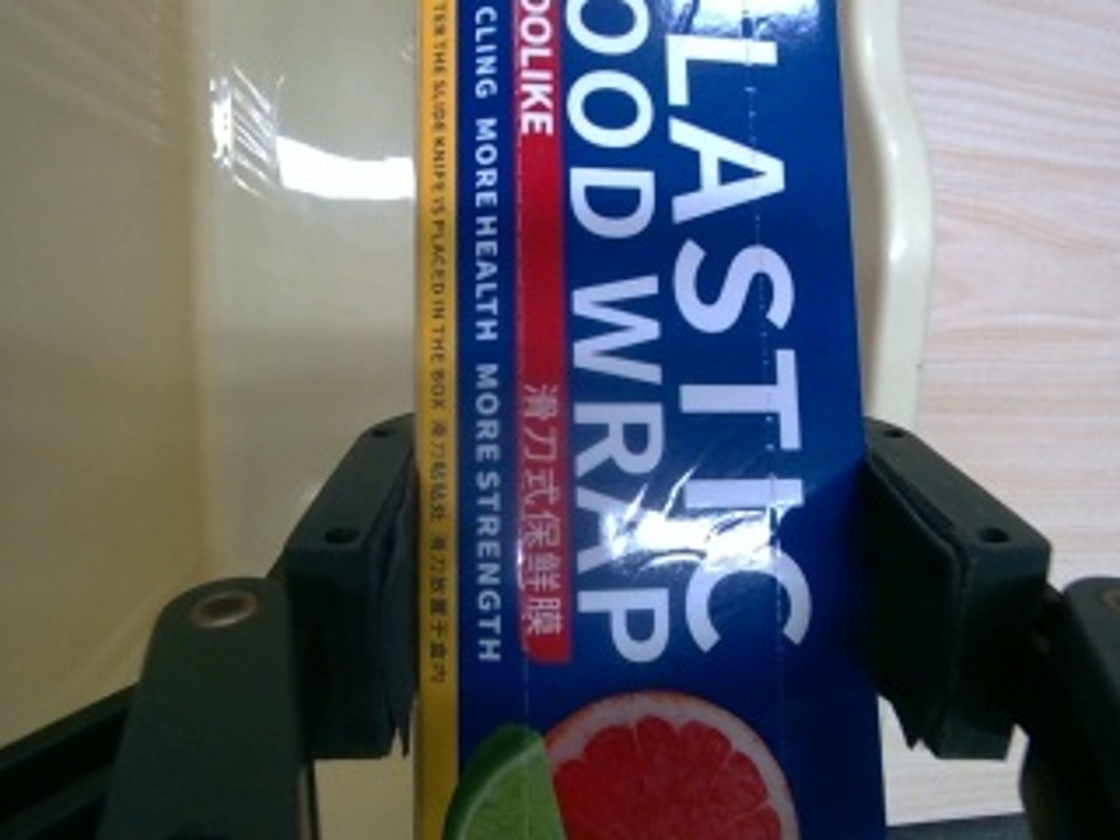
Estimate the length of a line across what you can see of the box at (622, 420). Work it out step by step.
Real span ≈ 5.1 cm
Opposite edges: (421, 420), (859, 420)
Span in pixels = 859 - 421 = 438 px
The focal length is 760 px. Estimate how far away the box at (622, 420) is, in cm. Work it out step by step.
Depth = focal length · real span / span in pixels = 760 · 5.1 / 438 = 8.8 cm
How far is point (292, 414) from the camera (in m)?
0.254
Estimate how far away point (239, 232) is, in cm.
24.1
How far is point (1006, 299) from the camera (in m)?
0.305
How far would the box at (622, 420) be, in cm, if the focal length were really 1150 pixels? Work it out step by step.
Depth = focal length · real span / span in pixels = 1150 · 5.1 / 438 = 13.4 cm
